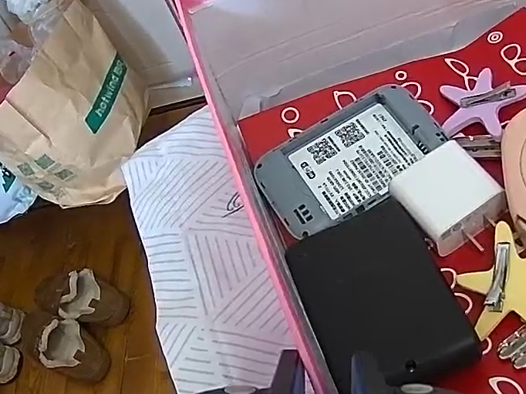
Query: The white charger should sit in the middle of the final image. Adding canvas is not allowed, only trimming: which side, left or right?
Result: Left
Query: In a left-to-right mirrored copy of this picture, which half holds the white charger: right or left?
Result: Left
